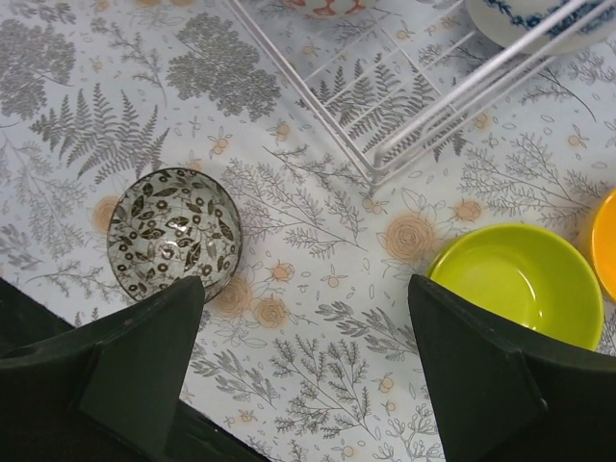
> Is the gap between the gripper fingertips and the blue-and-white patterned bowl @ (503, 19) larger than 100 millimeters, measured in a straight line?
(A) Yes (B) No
(A) Yes
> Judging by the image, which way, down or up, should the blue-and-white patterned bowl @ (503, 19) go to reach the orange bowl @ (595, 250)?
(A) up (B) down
(B) down
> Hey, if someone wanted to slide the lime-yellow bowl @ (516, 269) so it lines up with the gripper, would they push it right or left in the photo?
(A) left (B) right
(A) left
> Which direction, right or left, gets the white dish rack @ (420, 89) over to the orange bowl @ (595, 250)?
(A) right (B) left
(A) right
